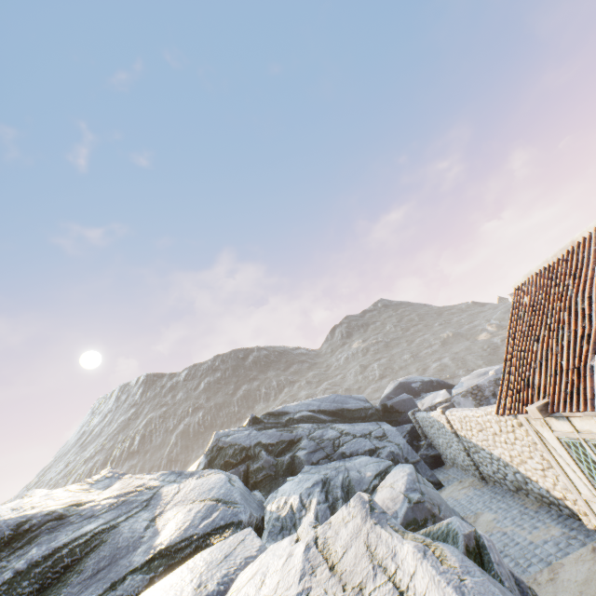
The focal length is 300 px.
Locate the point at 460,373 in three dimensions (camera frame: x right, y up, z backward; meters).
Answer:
(27.64, -12.91, -50.69)

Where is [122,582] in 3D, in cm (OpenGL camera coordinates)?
(-411, -666, -698)

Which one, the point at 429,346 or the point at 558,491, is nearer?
the point at 558,491

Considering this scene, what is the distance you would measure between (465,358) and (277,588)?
204ft

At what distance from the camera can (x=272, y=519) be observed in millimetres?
10398

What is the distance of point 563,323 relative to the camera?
269 inches

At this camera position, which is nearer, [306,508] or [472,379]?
[306,508]

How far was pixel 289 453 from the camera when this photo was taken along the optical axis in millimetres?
16625

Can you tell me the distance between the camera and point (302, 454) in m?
15.9

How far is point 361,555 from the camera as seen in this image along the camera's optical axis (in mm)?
3660

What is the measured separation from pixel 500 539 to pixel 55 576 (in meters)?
12.0

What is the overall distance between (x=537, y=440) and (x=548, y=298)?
3.60 m

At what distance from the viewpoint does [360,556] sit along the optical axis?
3656 mm

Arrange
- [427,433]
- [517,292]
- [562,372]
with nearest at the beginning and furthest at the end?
[562,372] < [517,292] < [427,433]

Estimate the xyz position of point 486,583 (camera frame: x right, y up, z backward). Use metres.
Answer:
(1.71, -2.59, -2.71)

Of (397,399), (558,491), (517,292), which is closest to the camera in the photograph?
(558,491)

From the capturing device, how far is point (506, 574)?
4.08 metres

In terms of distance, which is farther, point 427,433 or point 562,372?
point 427,433

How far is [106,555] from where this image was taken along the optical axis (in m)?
8.12

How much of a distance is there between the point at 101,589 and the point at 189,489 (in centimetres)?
440

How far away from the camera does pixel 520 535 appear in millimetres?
8219

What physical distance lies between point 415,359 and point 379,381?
10311 mm

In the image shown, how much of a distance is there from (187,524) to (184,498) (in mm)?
2012
